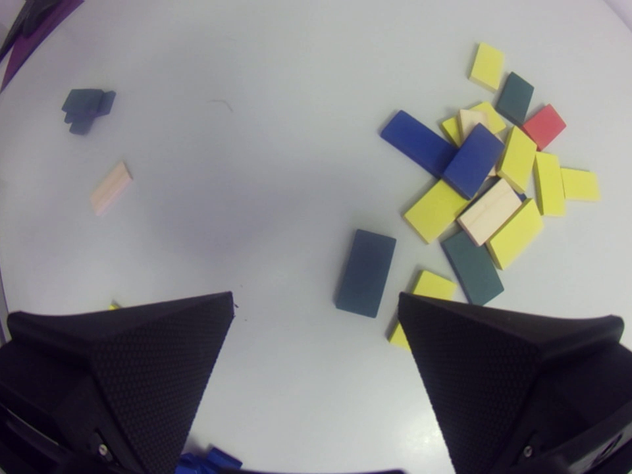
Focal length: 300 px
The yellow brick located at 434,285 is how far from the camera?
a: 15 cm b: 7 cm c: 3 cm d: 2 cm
a: 15 cm

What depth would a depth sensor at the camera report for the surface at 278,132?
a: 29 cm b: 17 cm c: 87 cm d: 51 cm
b: 17 cm

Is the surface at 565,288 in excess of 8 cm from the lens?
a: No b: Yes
b: Yes

